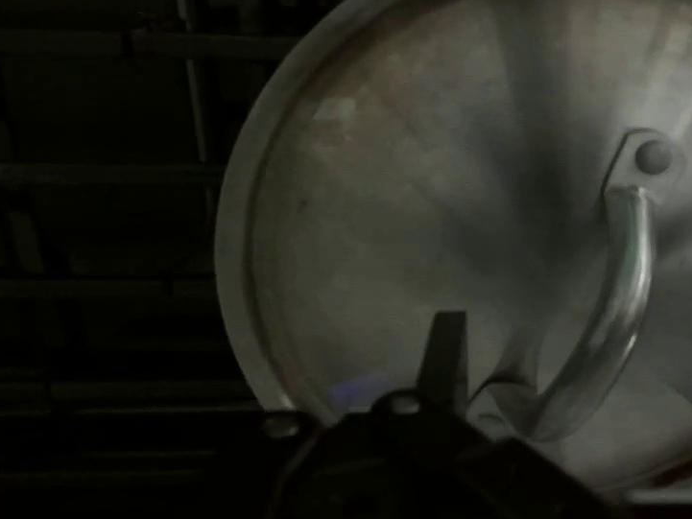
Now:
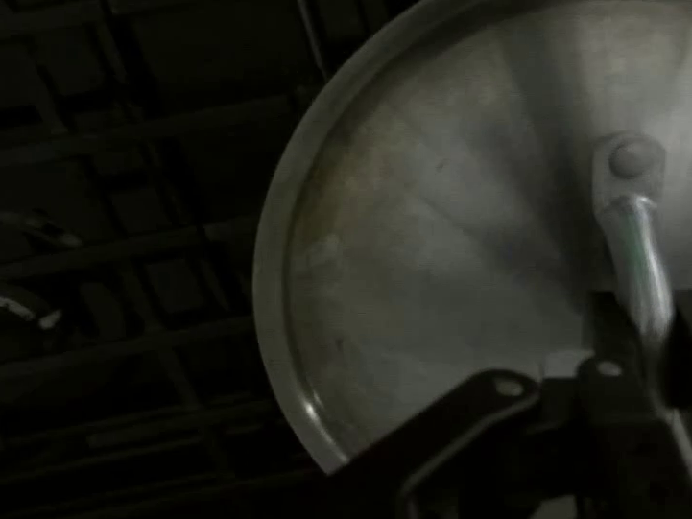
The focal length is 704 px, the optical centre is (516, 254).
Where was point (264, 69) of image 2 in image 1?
[117, 0]
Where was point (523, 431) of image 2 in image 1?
on the gripper
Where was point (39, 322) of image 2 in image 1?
out of view
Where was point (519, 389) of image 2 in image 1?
on the gripper
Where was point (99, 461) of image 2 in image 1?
out of view
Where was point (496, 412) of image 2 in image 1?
on the gripper
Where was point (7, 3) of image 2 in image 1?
out of view
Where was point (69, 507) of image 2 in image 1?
out of view
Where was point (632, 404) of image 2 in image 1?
on the gripper
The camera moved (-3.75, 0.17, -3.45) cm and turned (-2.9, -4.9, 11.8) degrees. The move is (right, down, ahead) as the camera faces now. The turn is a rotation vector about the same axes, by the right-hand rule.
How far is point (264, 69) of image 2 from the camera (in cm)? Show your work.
Match in image 1: (117, 0)
Lens distortion: small
Corrected for the turn = (117, 0) rotated by (2.9, 4.9, -11.8) degrees = (142, 51)
Shift in x = 142 - 264 = -122 px
Pixels from centre = 142 - 516 = -374 px
Depth = (focal length * move right - pixels from centre * move ahead) / shift = (704 * (-3.75) - (-374) * (-3.45)) / (-122) = (-2640 - 1290.3) / (-122) = -3930.3 / (-122) = 32.2 cm
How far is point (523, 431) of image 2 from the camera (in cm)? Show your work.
Match in image 1: it moves with the camera, so can't triangulate
Depth ≈ 11.7 cm
